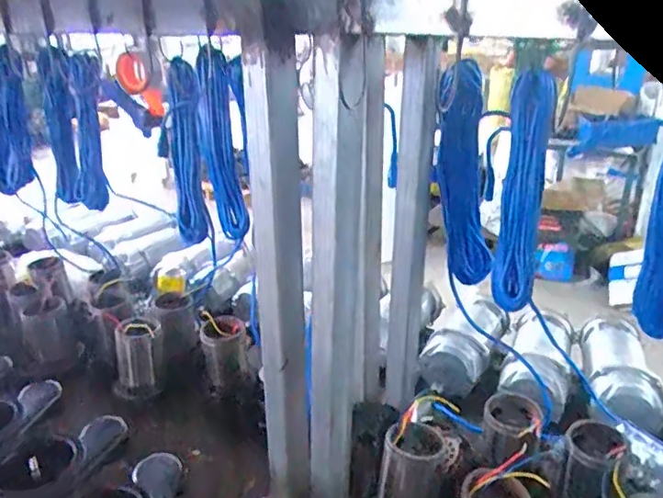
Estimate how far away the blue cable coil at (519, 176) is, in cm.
83.7
